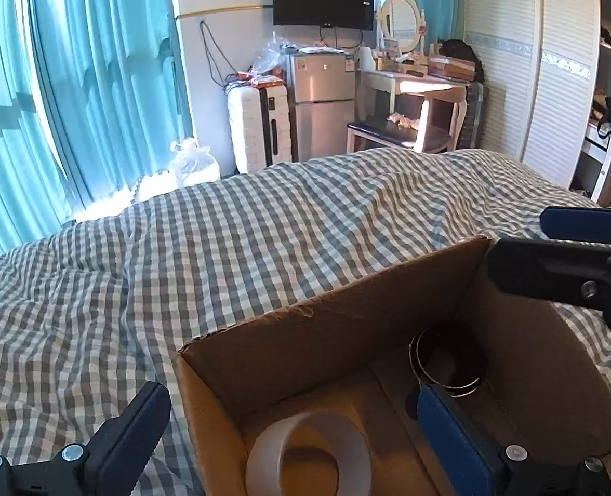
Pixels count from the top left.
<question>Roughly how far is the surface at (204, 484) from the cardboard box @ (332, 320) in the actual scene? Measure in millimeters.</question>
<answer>Best guess: 115 mm.</answer>
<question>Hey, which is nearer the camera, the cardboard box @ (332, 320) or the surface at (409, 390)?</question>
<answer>The cardboard box @ (332, 320), it seems.</answer>
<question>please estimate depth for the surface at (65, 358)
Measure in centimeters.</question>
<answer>The surface at (65, 358) sits about 22.8 cm away.</answer>
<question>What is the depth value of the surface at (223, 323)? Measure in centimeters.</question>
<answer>I'd estimate 28.6 cm.</answer>
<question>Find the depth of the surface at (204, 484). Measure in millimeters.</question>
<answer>99 mm, roughly.</answer>
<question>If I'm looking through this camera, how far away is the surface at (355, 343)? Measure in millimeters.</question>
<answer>212 mm from the camera.</answer>
